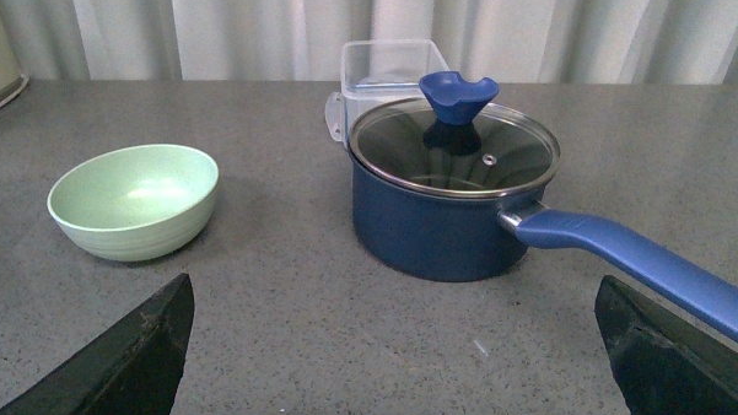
Q: How much do the fingers need to go left or right to get in line with the pot located at column 477, row 214? Use a full sentence.
A: Relative to the jaws, the side-to-side position of the pot located at column 477, row 214 is 8.1 centimetres right.
Q: By how much should the gripper move forward to bring its tips level with the pot located at column 477, row 214? Use a full sentence.
A: The gripper's remaining advance to be level with the pot located at column 477, row 214 is 20.2 centimetres.
